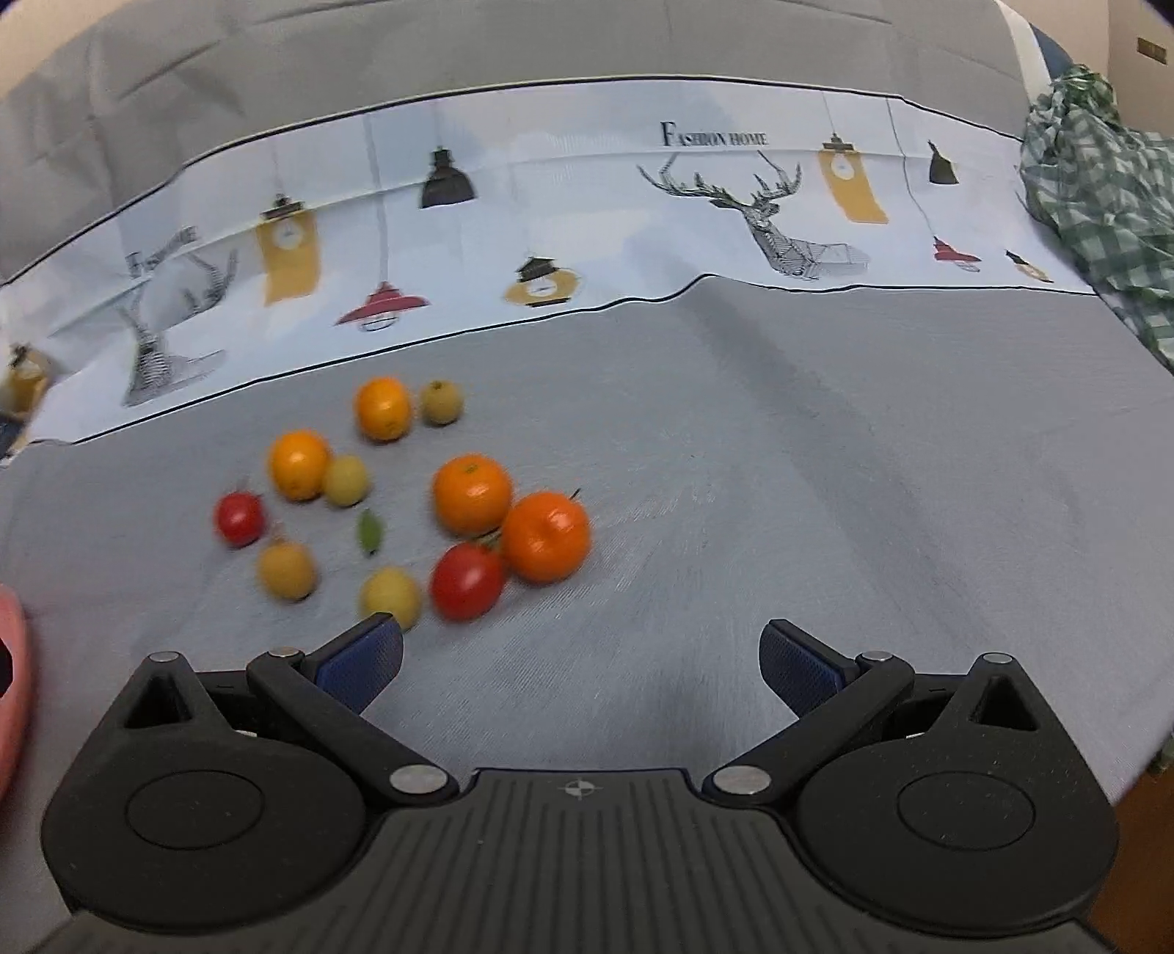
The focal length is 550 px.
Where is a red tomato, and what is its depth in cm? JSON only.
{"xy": [467, 584], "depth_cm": 21.9}
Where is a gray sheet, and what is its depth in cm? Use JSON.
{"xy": [919, 475], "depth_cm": 26.3}
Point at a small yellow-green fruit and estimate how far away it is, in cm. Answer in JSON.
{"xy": [344, 485], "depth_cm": 27.3}
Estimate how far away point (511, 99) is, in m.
0.450
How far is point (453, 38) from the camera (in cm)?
39.6
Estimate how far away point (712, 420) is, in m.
0.303
